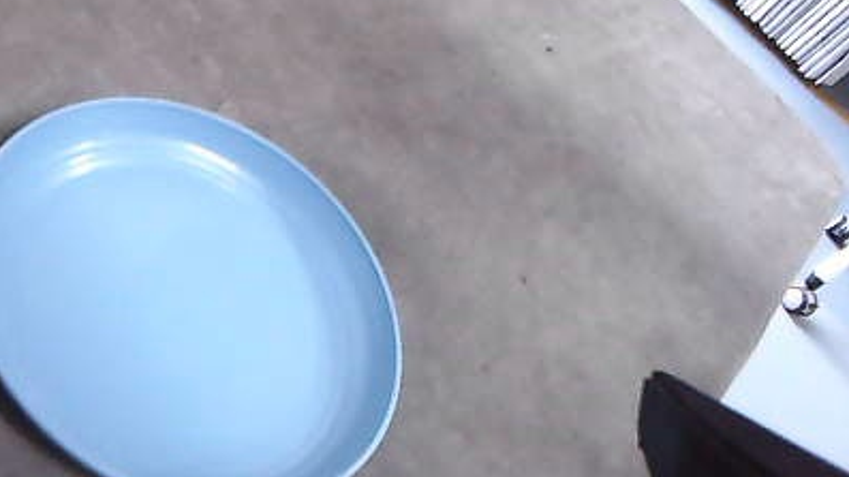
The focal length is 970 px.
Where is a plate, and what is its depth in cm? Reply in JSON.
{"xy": [180, 304], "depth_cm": 42.5}
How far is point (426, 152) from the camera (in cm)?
59.3
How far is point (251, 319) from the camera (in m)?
0.44
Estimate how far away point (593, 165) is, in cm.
68.2
